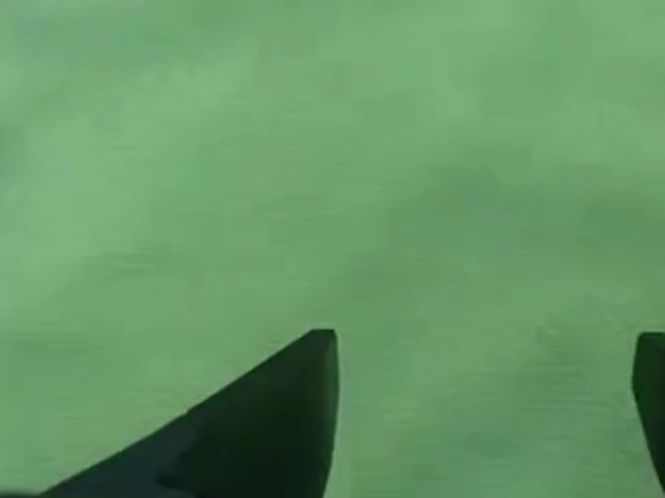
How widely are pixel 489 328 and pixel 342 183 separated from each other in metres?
0.047

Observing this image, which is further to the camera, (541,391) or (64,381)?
(64,381)

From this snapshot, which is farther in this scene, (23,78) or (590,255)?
(23,78)

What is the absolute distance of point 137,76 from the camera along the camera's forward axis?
172 mm

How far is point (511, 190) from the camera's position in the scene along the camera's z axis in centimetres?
14.4

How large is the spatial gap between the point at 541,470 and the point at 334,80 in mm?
100

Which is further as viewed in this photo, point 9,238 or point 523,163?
point 9,238

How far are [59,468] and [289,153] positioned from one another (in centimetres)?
8.9

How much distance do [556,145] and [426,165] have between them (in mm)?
30

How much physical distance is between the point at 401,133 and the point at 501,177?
25 millimetres

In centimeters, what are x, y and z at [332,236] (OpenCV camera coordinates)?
(0.1, -0.3, 15.2)

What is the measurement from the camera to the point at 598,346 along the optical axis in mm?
133

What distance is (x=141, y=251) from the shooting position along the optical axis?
6.40 inches

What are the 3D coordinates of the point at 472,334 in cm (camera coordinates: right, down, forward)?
(3.1, 1.9, 14.0)

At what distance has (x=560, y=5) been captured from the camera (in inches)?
5.87

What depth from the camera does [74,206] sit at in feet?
0.555

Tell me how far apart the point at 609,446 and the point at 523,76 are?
0.084 meters

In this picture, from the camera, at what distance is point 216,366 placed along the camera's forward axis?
152 mm

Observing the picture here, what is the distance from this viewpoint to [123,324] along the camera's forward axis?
0.160 meters

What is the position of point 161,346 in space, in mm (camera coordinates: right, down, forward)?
(-38, 23, 157)

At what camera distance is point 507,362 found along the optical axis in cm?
13.7
